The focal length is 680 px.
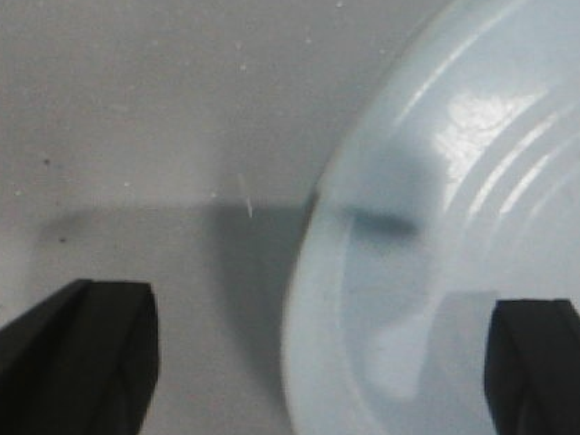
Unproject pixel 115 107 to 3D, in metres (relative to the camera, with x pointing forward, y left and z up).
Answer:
(0.136, 0.034, 0.022)

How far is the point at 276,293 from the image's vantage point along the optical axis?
0.159 meters

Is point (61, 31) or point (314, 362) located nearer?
point (61, 31)

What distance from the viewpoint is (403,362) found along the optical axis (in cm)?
16.9

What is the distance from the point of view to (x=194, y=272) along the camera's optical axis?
0.506 ft

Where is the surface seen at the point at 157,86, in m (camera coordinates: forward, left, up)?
(0.136, 0.026, 0.026)

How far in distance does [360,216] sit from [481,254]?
0.105ft

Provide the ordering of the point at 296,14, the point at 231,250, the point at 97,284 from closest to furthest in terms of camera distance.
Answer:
the point at 97,284, the point at 296,14, the point at 231,250

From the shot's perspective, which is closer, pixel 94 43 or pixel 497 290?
pixel 94 43

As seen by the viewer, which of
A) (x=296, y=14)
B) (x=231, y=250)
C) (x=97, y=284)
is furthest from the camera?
(x=231, y=250)

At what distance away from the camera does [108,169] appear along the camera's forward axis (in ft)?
0.465

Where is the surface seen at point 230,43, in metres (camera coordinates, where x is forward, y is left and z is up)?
(0.133, 0.012, 0.034)

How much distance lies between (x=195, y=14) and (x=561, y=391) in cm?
9.2

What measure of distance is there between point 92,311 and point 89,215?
46 millimetres

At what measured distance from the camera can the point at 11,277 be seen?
0.491 feet

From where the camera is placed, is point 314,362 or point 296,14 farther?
point 314,362

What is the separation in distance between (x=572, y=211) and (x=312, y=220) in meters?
0.064

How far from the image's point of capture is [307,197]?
149mm

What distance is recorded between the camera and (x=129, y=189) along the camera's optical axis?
0.473ft

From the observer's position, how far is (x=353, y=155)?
142 mm

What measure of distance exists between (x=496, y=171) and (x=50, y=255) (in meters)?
0.099

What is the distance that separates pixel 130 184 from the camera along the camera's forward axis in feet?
0.471

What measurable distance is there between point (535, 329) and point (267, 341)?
7.7 centimetres
